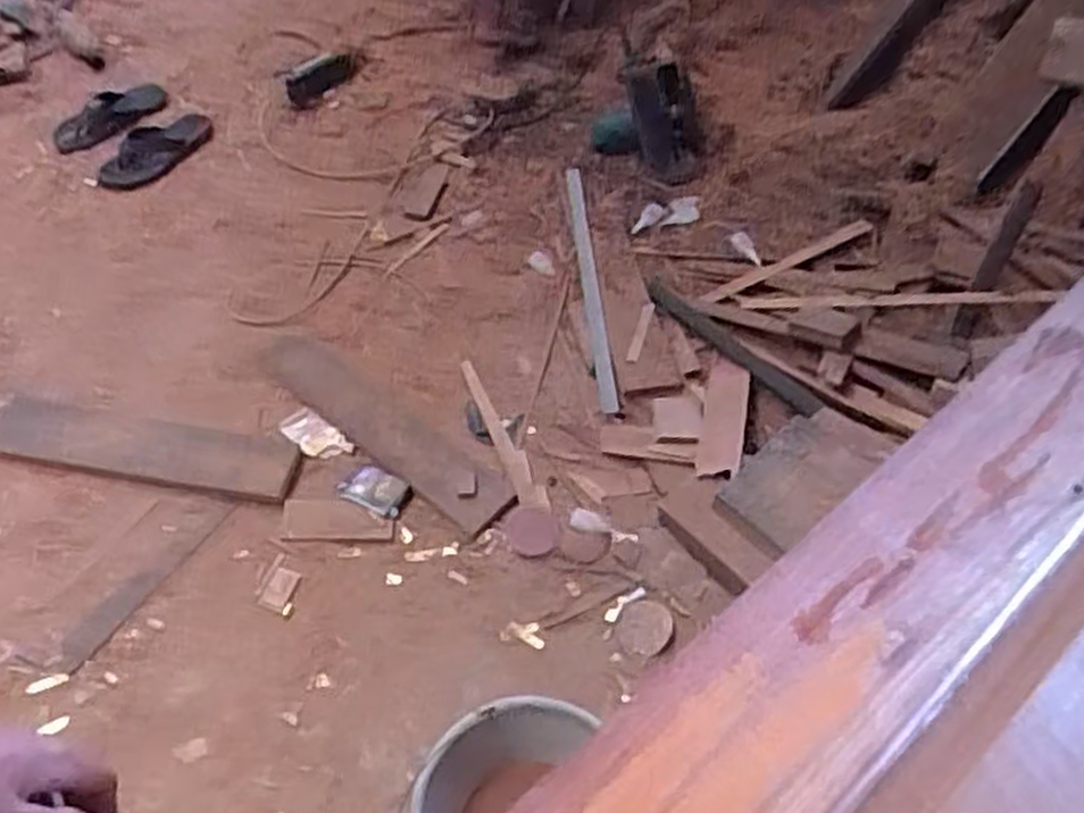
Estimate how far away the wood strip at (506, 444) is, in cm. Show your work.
Edges: (468, 359), (534, 505)
True size ≈ 28.1 cm
Apparent size = √((534 - 468)² + (505 - 359)²) = 160 px
Focal length ≈ 910 px
Distance = focal length × true size / apparent size = 910 × 28.1 / 160 = 159.8 cm
